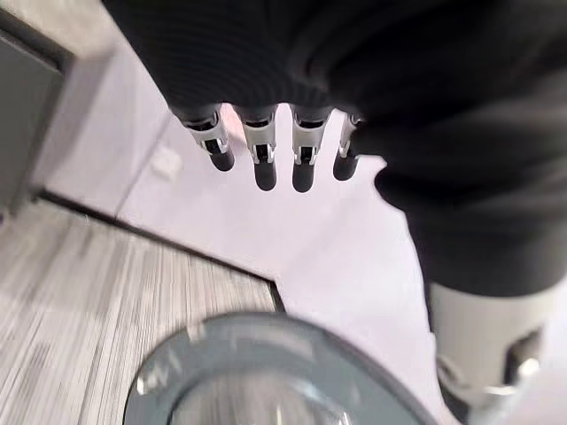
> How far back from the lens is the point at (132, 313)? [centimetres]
80.1 cm.
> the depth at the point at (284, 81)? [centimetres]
7.9 cm.
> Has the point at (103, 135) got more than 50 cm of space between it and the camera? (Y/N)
Y.
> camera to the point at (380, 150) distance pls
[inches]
2.5 in.
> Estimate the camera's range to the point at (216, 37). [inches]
2.6 in.
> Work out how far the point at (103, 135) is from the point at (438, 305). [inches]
42.6 in.
